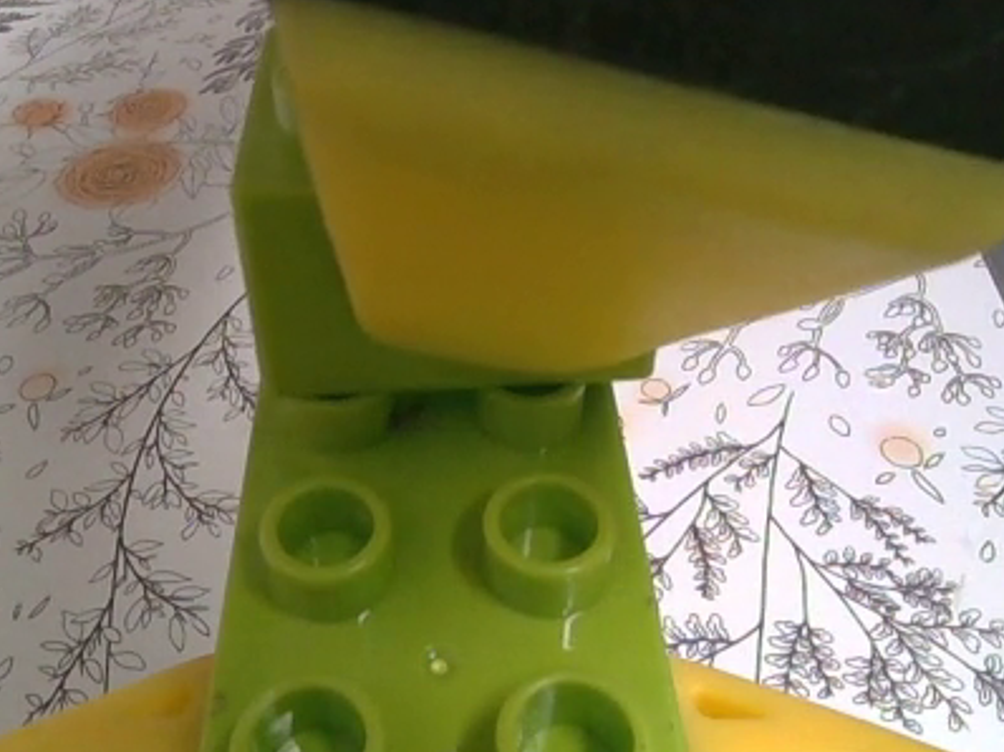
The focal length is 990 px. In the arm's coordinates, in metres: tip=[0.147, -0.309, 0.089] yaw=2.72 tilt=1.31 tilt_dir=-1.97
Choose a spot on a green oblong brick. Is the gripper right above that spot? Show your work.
Green oblong brick: at (437, 624)
Where the gripper would land: (443, 707)
Error right in the image ≈ 0.001 m
Error up in the image ≈ -0.009 m (measured in the arm's xy plane; from this camera angle, the point appears above the landing spot)
Image right, in the arm's axes = (cos(yaw), sin(yaw)) = (cos(2.72), sin(2.72)) = (-0.912, 0.409)
Image up, in the arm's axes = (-sin(yaw), cos(yaw)) = (-0.409, -0.912)
Move = error right * image right + error up * image up = 0.001 * (-0.912, 0.409) + (-0.009) * (-0.409, -0.912) = (0.003, 0.009) m
New position = tip + move = (0.147, -0.309) + (0.003, 0.009) = (0.150, -0.300) m
Distance to move = sqrt(0.003^2 + 0.009^2) = 0.009 m
Lined up (within 0.02 m)? 0.009 < 0.02, so yes
